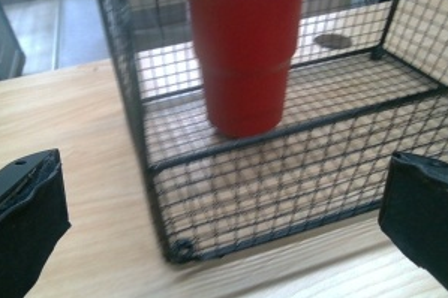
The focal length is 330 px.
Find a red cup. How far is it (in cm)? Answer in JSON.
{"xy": [244, 12], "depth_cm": 20.6}
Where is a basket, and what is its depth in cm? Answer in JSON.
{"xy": [397, 87], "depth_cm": 34.5}
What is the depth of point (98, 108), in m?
0.37
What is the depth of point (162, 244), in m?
0.20
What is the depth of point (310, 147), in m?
0.29
